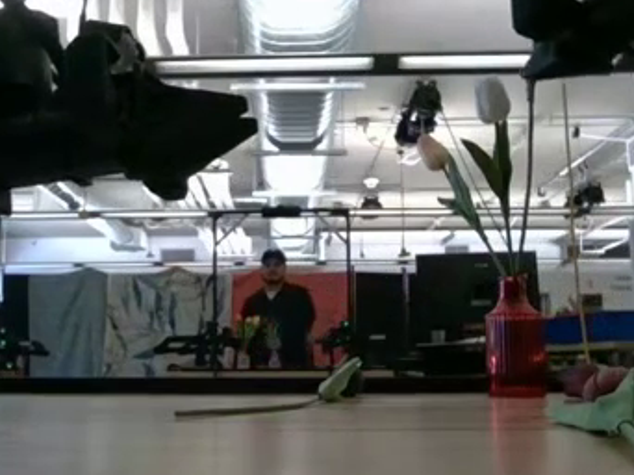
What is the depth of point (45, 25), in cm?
47.6
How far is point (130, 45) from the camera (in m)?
0.463
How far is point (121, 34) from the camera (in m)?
0.440
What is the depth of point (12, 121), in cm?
44.4
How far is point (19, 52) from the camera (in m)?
0.452
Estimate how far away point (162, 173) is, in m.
0.493
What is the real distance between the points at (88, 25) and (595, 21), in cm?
42.6
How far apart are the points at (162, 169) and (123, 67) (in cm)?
8.1
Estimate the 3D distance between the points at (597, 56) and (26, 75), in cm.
50.8
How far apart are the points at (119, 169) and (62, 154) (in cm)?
4.1
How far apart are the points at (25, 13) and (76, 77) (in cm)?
14.1
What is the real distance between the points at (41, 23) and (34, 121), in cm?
9.1
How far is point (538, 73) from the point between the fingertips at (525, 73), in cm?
2.4
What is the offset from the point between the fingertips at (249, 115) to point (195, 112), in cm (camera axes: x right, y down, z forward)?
-3.6, 0.5, -2.6
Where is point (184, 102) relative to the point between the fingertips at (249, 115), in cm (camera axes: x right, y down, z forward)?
-4.4, -0.2, -2.5
